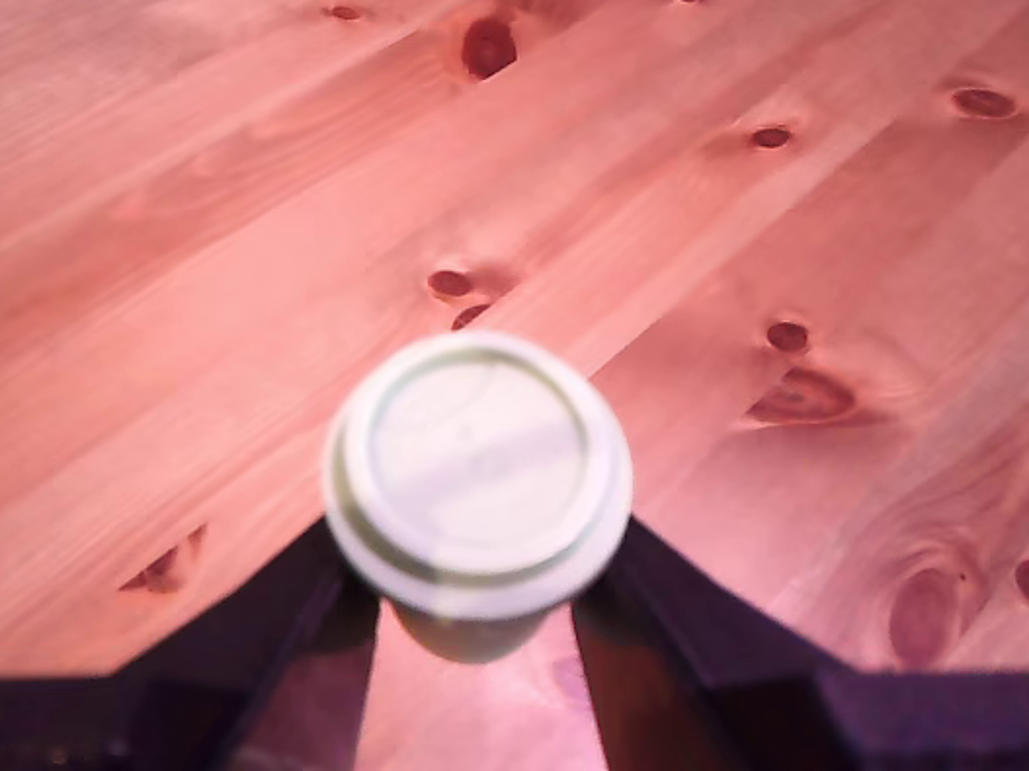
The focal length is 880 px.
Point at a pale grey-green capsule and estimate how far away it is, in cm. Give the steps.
Position in the image: (477, 473)
Opposite edges: (366, 581), (588, 381)
Apparent span = √((588 − 366)² + (581 − 381)²) = 299 px
Physical span ≈ 3.2 cm
Distance = focal length × physical span ÷ apparent span = 880 × 3.2 ÷ 299 = 9.4 cm
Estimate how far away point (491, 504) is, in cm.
9.0
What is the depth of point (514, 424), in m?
0.096
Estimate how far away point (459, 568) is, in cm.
8.5
